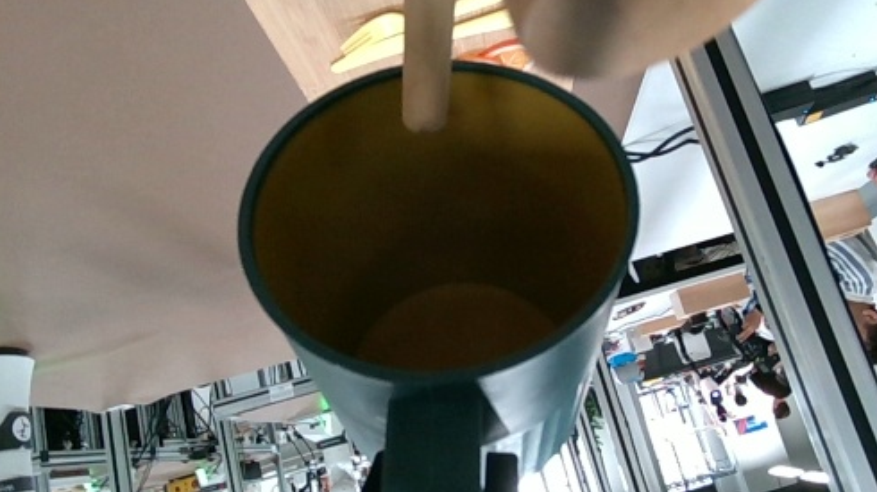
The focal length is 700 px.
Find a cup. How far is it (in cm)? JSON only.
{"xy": [439, 272], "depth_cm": 20.9}
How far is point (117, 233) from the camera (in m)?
0.751
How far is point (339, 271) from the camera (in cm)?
18.5
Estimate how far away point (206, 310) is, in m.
1.107
